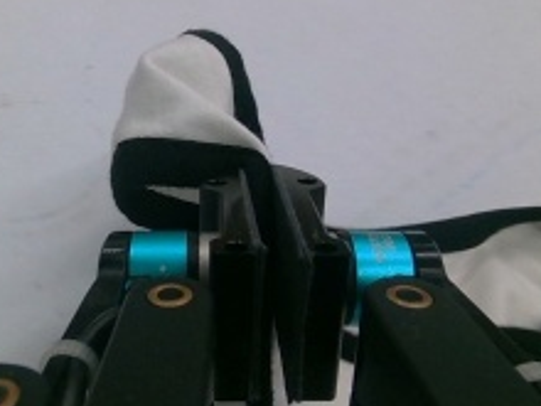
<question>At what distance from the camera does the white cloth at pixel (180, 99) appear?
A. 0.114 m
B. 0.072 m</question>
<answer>A. 0.114 m</answer>
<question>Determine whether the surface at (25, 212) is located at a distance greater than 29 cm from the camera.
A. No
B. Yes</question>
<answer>A. No</answer>
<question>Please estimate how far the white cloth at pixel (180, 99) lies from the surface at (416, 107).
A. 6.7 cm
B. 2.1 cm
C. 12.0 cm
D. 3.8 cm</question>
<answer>C. 12.0 cm</answer>
